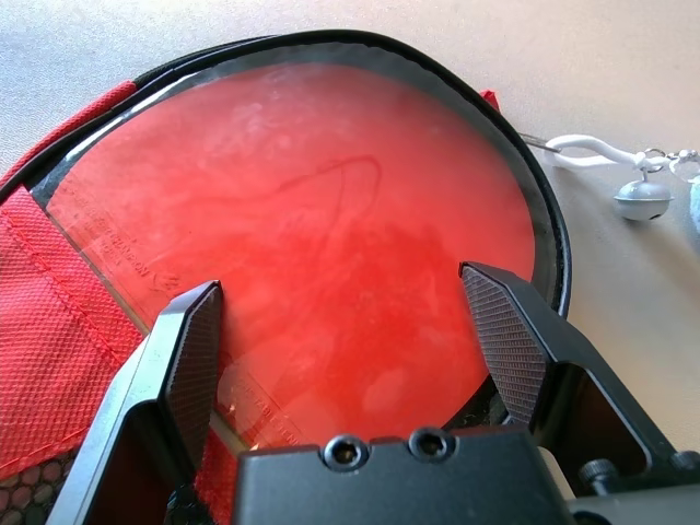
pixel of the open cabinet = open cabinet not visible
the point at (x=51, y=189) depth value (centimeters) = 13.3
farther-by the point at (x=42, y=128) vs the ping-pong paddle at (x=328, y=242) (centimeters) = 2.2
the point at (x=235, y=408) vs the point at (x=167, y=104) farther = point at (x=167, y=104)
